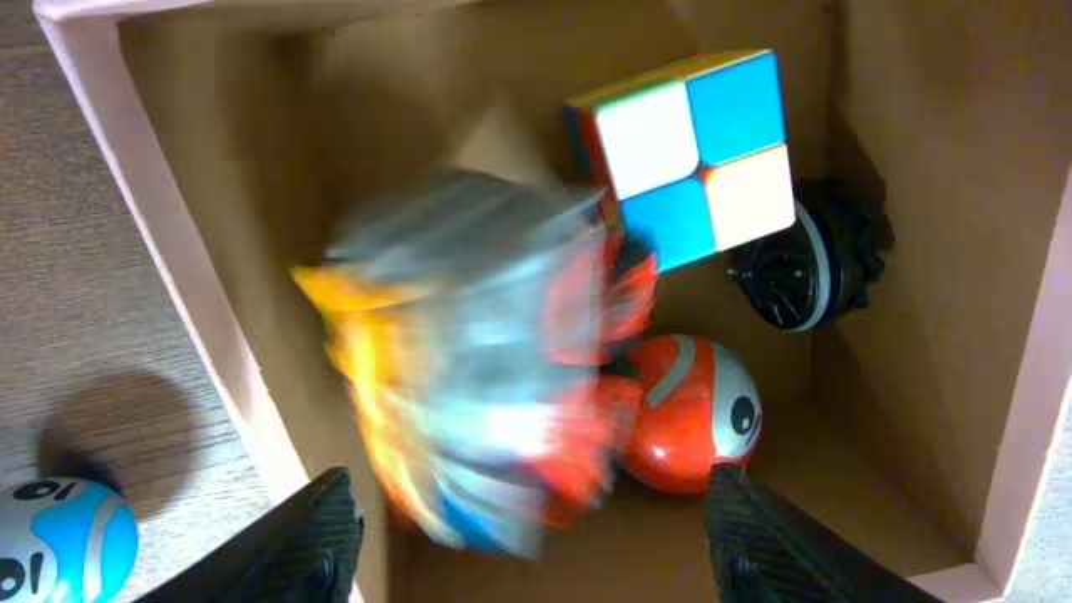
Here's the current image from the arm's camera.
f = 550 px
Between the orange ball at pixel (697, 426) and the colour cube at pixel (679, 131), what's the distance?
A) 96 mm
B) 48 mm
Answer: A)
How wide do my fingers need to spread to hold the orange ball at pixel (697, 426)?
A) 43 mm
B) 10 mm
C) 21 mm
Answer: A)
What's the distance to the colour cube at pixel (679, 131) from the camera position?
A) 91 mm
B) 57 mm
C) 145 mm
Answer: C)
